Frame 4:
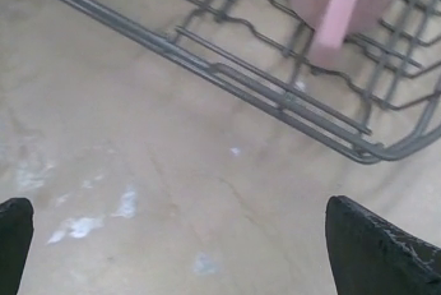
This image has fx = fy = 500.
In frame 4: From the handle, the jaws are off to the left as seen in the photo.
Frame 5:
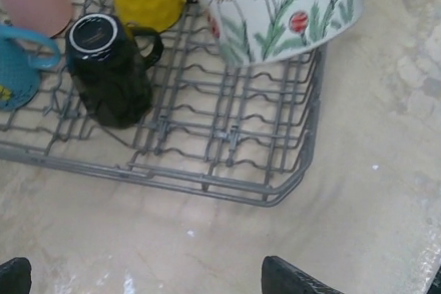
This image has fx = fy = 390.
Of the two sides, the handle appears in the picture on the left.
